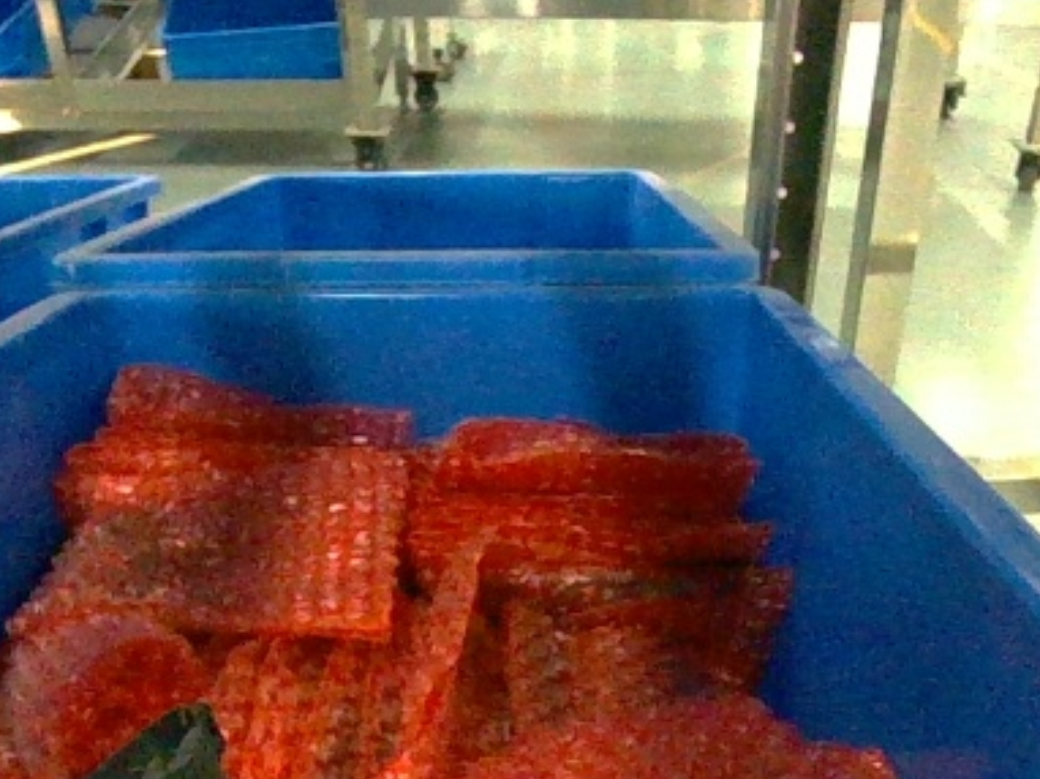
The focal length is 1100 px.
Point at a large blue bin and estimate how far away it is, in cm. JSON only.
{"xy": [311, 230], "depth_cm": 94.7}
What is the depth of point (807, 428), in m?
0.41
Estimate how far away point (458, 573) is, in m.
0.40
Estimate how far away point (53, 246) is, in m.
0.73
